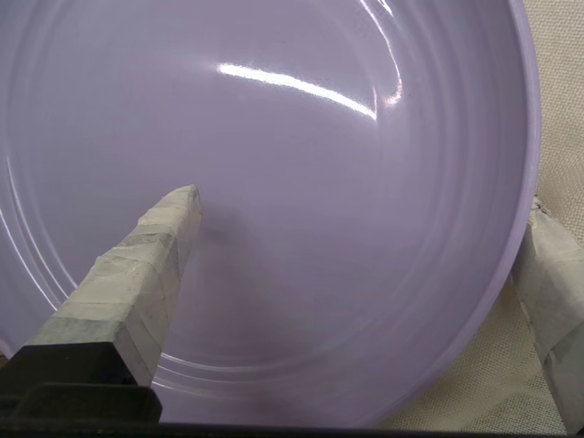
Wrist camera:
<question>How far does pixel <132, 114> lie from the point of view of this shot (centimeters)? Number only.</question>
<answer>15</answer>
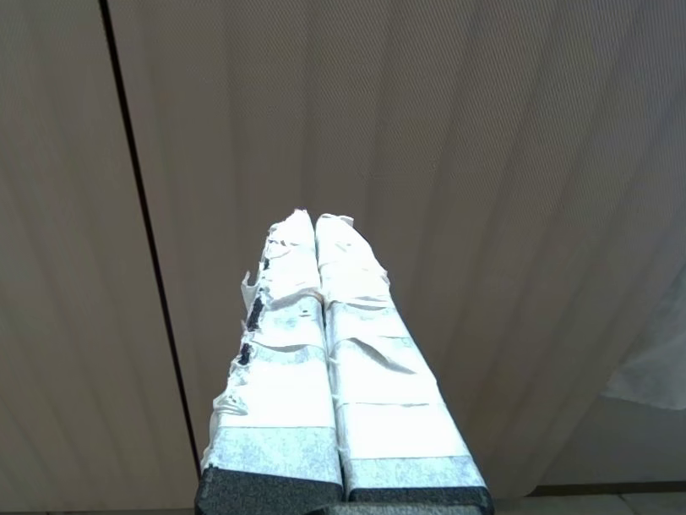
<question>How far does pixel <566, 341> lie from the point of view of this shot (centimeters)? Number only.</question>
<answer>52</answer>
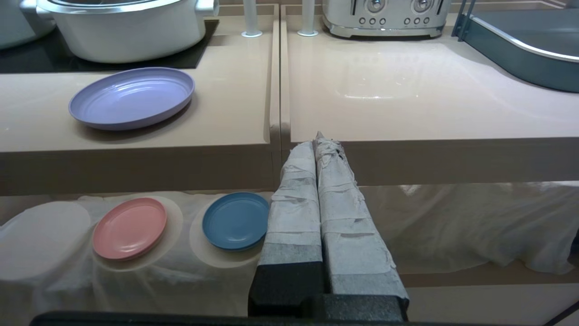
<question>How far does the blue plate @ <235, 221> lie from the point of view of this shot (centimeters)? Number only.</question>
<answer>83</answer>
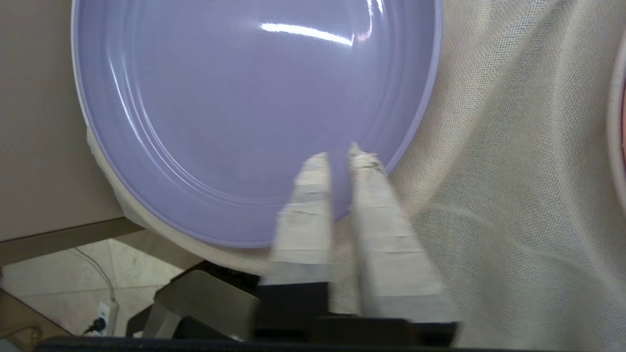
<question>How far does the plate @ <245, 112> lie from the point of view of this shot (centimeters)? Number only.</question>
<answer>18</answer>
